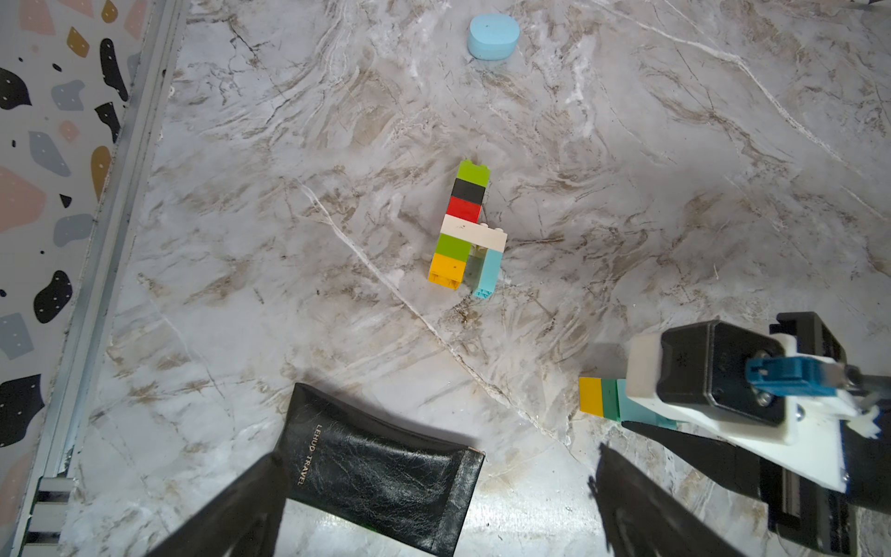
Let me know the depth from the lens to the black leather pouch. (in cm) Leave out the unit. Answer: 26.8
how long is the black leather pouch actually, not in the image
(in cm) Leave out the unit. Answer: 17.2
